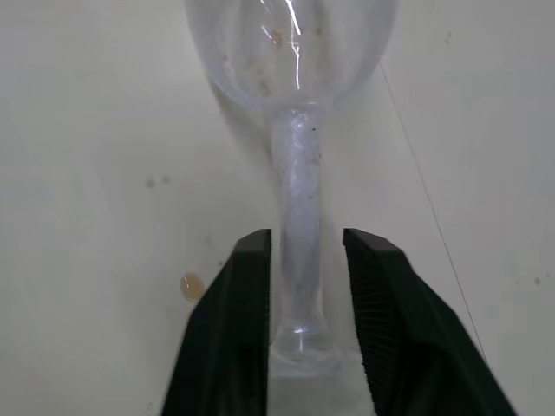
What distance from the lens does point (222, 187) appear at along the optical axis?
0.425ft

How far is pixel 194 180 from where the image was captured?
0.13 m

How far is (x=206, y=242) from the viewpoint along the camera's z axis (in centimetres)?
12.5

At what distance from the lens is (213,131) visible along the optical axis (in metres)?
0.13

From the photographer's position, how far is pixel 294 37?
115mm

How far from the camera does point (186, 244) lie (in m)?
0.12

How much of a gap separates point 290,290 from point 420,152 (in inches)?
3.79

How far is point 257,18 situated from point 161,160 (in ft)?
0.20

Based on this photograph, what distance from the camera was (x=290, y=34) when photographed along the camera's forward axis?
0.378ft

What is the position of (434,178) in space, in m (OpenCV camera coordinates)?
(0.072, -0.014, 0.154)

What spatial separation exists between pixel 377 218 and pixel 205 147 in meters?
0.07

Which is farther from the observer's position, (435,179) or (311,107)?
(435,179)

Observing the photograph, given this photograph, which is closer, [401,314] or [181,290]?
[401,314]

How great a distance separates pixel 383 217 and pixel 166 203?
8.7 centimetres

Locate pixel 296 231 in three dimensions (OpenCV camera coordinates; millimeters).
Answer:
(6, 6, 95)

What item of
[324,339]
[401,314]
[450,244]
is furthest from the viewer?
[450,244]

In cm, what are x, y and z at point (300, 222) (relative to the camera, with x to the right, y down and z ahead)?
(0.7, 0.4, 9.5)

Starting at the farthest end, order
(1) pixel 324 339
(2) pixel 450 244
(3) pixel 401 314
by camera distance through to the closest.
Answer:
1. (2) pixel 450 244
2. (1) pixel 324 339
3. (3) pixel 401 314

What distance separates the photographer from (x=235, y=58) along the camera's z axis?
4.52 inches

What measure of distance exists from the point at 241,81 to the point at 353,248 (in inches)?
2.62

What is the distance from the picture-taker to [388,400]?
2.68 inches
